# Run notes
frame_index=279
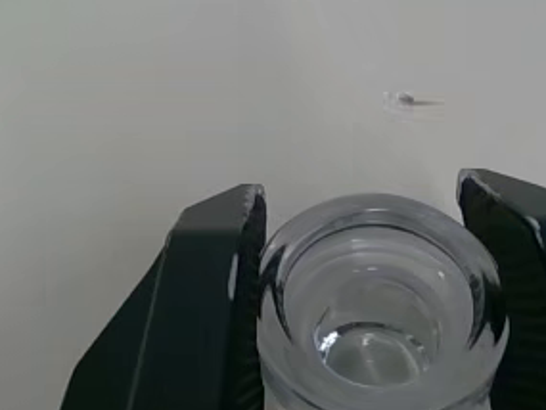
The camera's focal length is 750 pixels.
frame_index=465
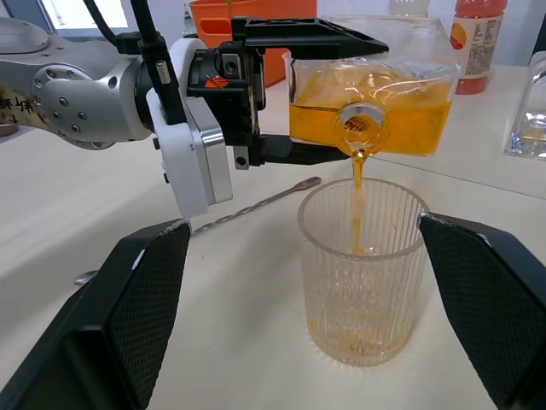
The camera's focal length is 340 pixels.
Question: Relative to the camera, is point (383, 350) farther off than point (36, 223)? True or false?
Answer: False.

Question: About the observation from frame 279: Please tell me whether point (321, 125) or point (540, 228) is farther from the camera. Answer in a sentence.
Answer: Of point (321, 125) and point (540, 228), the one with the larger depth is point (321, 125).

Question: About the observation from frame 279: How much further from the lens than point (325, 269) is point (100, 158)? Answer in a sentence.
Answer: The extra depth of point (100, 158) over point (325, 269) is 3.4 cm.

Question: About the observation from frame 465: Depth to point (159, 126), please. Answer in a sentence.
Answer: The camera depth at point (159, 126) is 13.6 cm.

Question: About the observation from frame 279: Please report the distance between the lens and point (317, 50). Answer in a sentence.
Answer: The range from the camera to point (317, 50) is 14.2 cm.

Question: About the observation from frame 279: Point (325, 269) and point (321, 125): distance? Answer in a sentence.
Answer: The distance separating point (325, 269) and point (321, 125) is roughly 4.6 cm.

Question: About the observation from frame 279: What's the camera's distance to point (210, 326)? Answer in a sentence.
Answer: The estimated depth of point (210, 326) from the camera is 6.6 cm.

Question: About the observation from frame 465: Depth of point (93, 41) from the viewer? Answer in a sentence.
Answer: Point (93, 41) appears at a camera distance of 20.9 cm.

